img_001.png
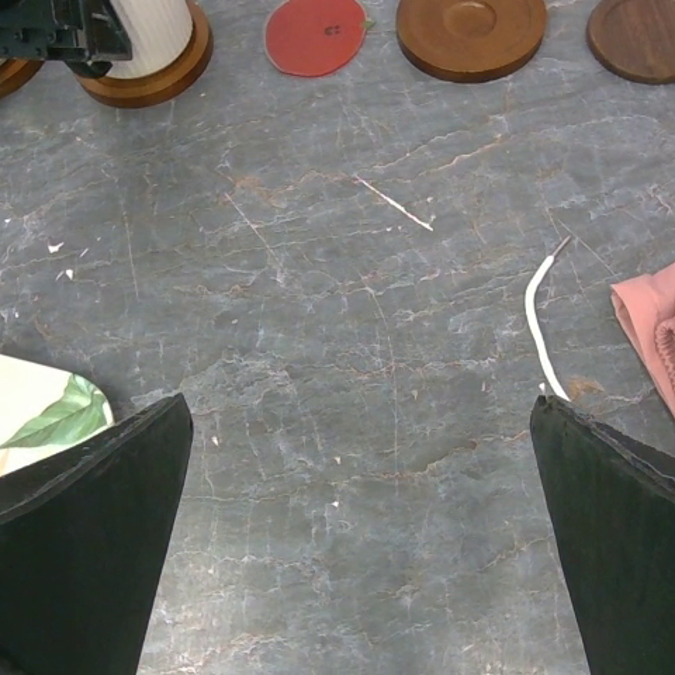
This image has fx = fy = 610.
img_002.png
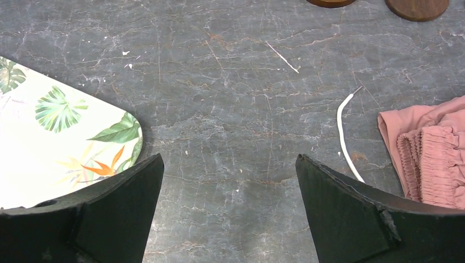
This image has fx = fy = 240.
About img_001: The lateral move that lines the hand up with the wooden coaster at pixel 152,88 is 15.4 cm left.
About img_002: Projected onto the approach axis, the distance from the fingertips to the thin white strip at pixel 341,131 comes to 10.8 cm.
